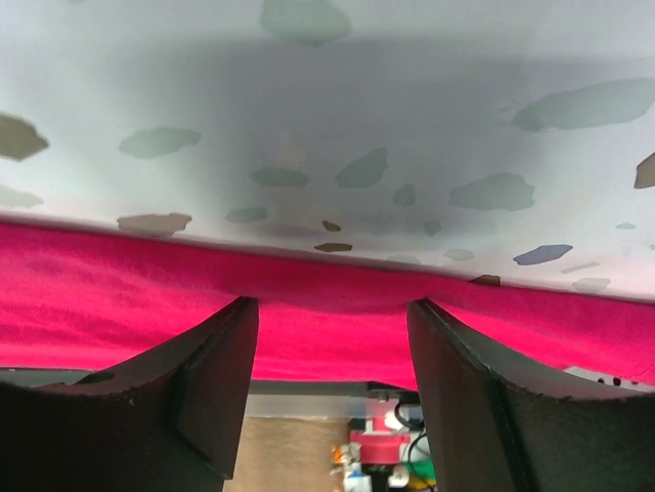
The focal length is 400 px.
Of the point at (184, 467) and the point at (262, 303), the one in front from the camera's view is the point at (184, 467).
The distance from the camera to the point at (94, 383) is 65 millimeters.
In this image, the depth of the point at (22, 193) is roughly 90 millimeters.
The Euclidean distance from the point at (94, 383) to the point at (631, 440) measures 74 millimeters.
The point at (631, 440) sits 41 millimeters from the camera.
The camera sees the point at (367, 174) at a depth of 82 millimeters.
The distance separating the point at (184, 467) and the point at (262, 303) is roughly 66 millimeters.
From the lens, the point at (580, 167) is about 79 millimeters away.
